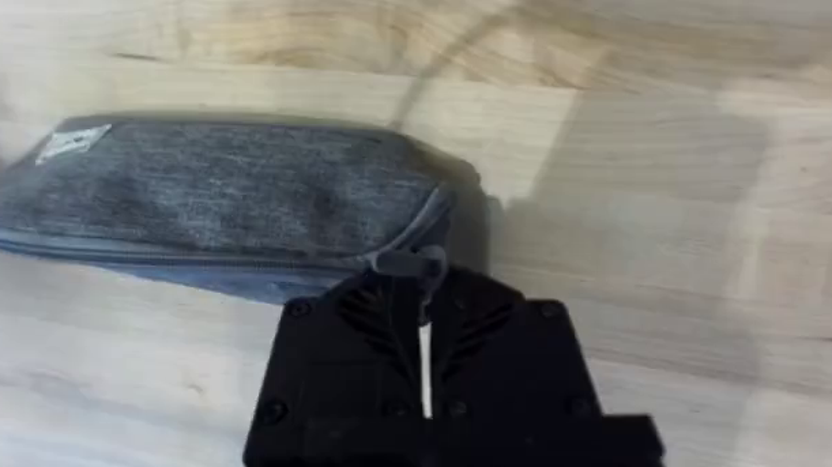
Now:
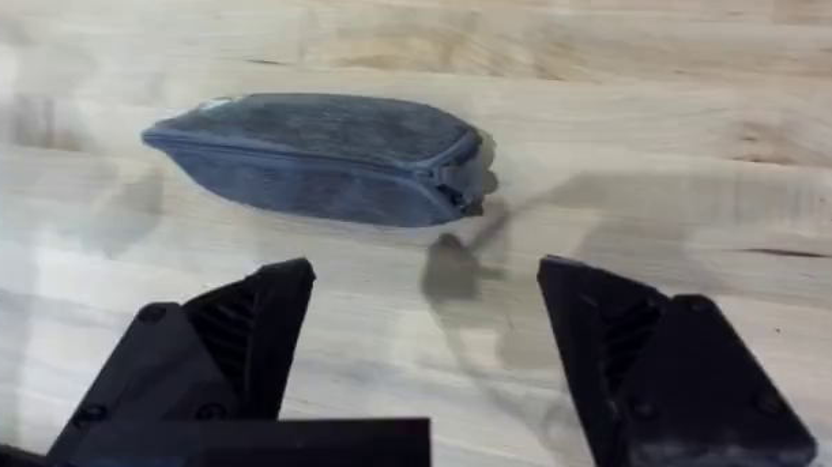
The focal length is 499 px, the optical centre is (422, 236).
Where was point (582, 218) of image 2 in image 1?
[600, 288]
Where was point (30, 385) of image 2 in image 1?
out of view
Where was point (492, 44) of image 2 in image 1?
[468, 28]
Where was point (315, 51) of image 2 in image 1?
[202, 39]
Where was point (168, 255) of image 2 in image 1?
[67, 313]
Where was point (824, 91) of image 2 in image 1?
out of view
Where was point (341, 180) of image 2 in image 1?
[243, 288]
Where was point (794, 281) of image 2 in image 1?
out of view
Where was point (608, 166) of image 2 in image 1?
[642, 219]
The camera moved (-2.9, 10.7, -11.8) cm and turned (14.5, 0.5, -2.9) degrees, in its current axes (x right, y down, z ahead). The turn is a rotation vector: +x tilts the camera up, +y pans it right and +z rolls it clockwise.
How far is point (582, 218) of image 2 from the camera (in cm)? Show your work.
Same point in image 1: (600, 288)
Lens distortion: small
Corrected for the turn = (600, 288) rotated by (-14.5, -0.5, 2.9) degrees = (600, 431)
Shift in y = 431 - 218 = 213 px
Pixels from centre = 431 - 236 = 195 px
Depth = (focal length * move down - pixels from centre * move ahead) / shift = (499 * 10.7 - 195 * (-11.8)) / 213 = (5339.3 - (-2301)) / 213 = 7640.3 / 213 = 35.9 cm
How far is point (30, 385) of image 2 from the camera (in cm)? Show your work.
Same point in image 1: out of view, so can't triangulate
Estimated depth ~ 46.8 cm
